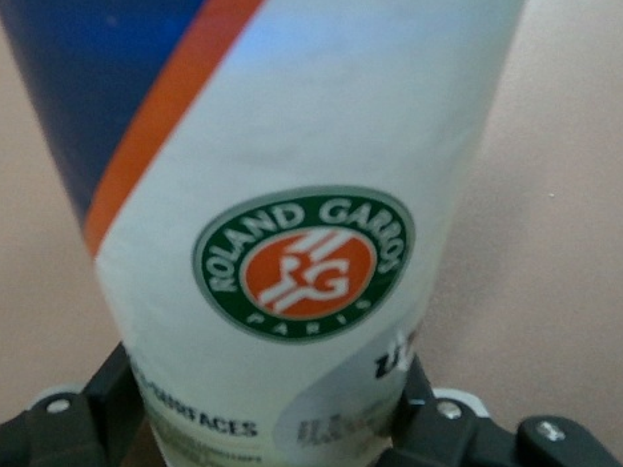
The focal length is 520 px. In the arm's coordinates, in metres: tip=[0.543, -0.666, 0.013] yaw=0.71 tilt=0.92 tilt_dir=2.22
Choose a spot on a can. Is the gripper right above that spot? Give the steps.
Can: pixel (260, 43)
Spot straight below the gripper: (267, 394)
Offset right in the image ~ -0.003 m
Offset up in the image ~ -0.032 m, ignoring height (the point only appears above the landing spot because of the viewpoint)
Image right, in the arm's axes = (cos(yaw), sin(yaw)) = (cos(0.71), sin(0.71)) = (0.758, 0.652)
Image up, in the arm's axes = (-sin(yaw), cos(yaw)) = (-0.652, 0.758)
Move = offset right * image right + offset up * image up = -0.003 * (0.758, 0.652) + (-0.032) * (-0.652, 0.758) = (0.019, -0.026) m
Goal = tip + move = (0.543, -0.666) + (0.019, -0.026) = (0.562, -0.692) m
Length of the move = sqrt(0.019**2 + (-0.026)**2) = 0.032 m
Lined up (within 0.02 m)? 0.032 >= 0.02, so no
